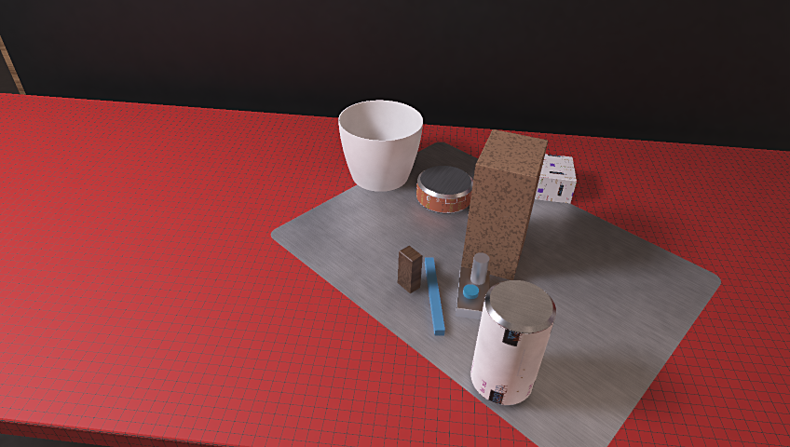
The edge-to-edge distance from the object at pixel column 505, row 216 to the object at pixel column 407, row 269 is 68 mm.
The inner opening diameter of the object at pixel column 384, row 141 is 125 mm.
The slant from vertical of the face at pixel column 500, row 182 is 0 degrees.
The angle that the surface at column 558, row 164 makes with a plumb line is 90 degrees.
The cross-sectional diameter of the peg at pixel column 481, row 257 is 19 mm.
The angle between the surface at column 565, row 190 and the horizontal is 90 degrees.
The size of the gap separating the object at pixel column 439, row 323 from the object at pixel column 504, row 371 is 49 mm.
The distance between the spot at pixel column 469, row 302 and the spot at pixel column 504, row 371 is 138 mm.
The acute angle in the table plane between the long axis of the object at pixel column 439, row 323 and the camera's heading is 4 degrees.
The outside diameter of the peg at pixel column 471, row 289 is 19 mm.
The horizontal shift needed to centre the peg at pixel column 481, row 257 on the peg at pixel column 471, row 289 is 27 mm.
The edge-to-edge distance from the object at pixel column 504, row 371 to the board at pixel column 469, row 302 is 50 mm.
